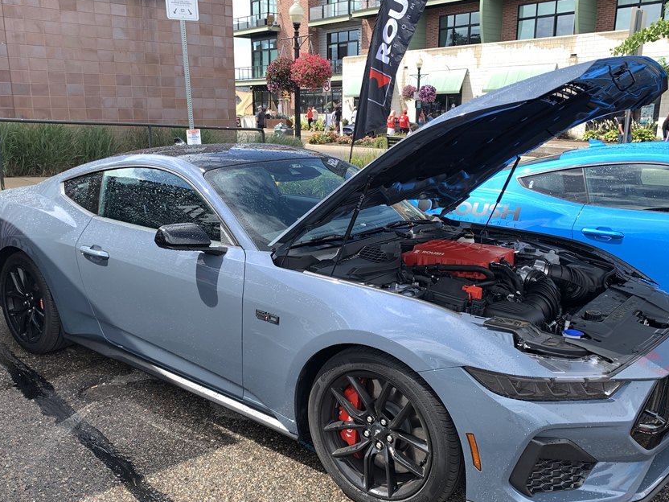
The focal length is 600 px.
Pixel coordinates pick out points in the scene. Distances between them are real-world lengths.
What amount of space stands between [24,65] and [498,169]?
1207cm

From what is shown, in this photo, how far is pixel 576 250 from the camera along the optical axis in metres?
3.72

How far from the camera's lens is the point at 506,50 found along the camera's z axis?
3780 cm

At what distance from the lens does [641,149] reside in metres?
5.02

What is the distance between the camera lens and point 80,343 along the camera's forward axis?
405 cm

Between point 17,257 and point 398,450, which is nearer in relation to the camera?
point 398,450

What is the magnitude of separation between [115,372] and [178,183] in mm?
1518

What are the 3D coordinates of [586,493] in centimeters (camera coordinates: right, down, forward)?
(93, 90, 223)

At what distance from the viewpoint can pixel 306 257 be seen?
9.90ft

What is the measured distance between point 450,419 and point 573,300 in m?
1.23

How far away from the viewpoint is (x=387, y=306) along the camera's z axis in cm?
252

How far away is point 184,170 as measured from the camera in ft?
11.5

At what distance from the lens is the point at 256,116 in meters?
49.4

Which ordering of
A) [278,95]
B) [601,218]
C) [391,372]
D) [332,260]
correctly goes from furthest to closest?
[278,95] > [601,218] > [332,260] > [391,372]

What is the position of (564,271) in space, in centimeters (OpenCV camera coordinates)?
(124, 11, 329)

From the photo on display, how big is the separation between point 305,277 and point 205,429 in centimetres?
122

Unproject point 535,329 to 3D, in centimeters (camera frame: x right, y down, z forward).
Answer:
(81, 32, 246)

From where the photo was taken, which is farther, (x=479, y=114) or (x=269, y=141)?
(x=269, y=141)

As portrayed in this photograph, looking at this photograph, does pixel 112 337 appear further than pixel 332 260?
Yes

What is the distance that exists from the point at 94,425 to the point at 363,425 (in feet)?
5.70

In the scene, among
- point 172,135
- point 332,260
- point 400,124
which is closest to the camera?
point 332,260

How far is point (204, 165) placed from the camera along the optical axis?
3.56 meters

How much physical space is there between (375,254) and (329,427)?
3.31 feet
